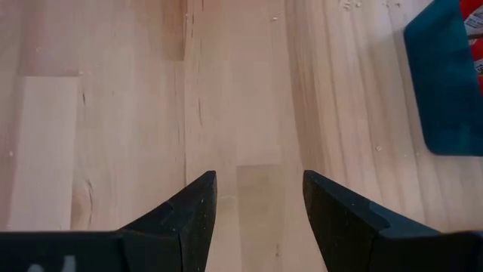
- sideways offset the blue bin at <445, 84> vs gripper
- Maybe 8in to the right.
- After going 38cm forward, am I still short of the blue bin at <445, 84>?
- No.
